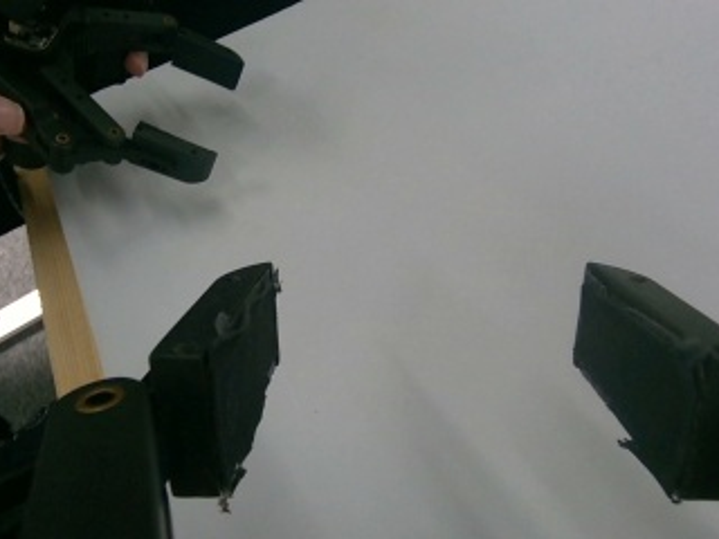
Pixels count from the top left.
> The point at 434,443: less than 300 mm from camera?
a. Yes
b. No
a. Yes
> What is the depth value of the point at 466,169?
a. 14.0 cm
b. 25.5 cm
b. 25.5 cm
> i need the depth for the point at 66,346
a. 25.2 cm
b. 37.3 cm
a. 25.2 cm
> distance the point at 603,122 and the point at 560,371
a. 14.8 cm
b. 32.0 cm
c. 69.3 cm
a. 14.8 cm
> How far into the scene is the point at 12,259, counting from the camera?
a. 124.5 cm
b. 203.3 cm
a. 124.5 cm
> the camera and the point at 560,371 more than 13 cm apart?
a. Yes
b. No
a. Yes
